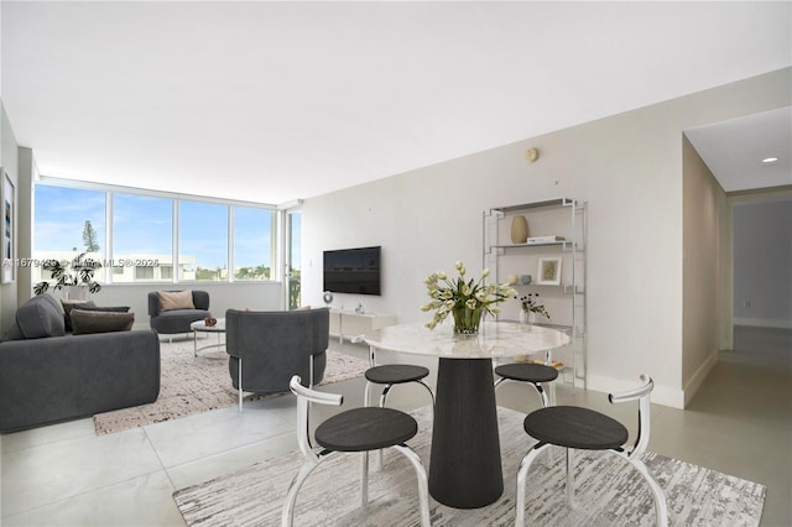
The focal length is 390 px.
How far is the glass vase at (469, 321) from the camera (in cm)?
199.8
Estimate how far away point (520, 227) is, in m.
4.133
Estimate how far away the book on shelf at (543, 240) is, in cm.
380.7
